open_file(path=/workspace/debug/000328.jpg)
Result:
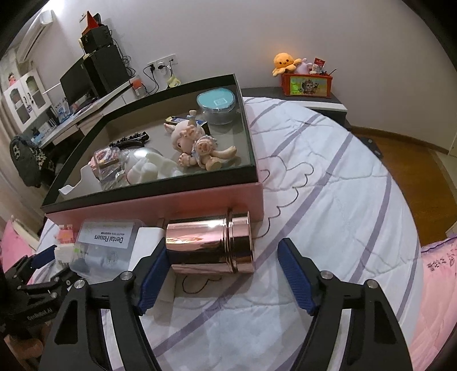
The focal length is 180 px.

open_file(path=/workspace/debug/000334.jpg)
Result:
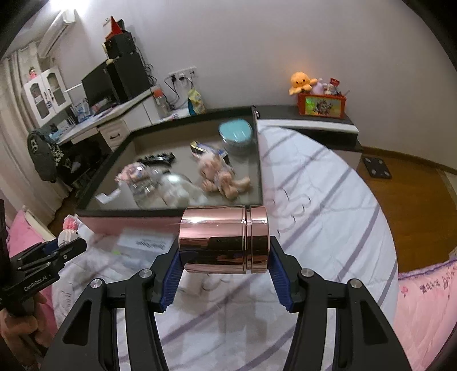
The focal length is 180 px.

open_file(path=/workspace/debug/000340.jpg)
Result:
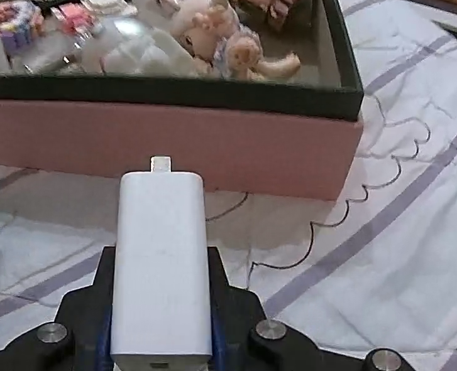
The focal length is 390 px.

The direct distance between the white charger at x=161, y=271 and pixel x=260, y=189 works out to 8.7 centimetres.
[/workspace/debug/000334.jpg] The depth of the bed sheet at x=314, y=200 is 19.8 centimetres.
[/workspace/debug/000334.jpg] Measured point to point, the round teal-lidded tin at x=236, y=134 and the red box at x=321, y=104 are 98.9 centimetres apart.
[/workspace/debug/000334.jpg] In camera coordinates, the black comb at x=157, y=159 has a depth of 30.7 centimetres.
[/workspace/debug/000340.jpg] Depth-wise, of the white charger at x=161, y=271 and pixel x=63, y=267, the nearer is the white charger at x=161, y=271.
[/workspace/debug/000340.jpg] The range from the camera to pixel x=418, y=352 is 12.6 centimetres.
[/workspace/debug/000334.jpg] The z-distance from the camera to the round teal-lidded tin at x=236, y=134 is 27.0 centimetres.
